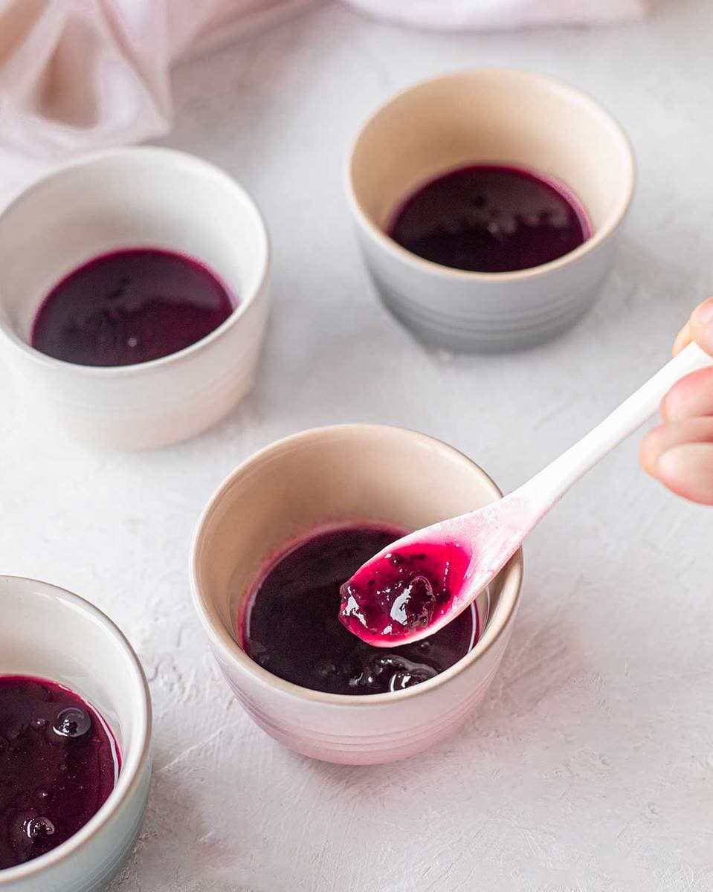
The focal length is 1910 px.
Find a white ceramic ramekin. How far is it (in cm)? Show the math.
Position in the image: (317, 502)
Edges: (320, 430), (373, 762)
Apparent span = sqrt((373 - 320)**2 + (762 - 430)**2) = 336 px
Actual span ~ 9.0 cm
Depth = focal length * actual span / apparent span = 1910 * 9.0 / 336 = 51.2 cm
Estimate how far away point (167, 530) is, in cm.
56.8
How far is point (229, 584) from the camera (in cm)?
51.9
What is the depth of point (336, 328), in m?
0.614
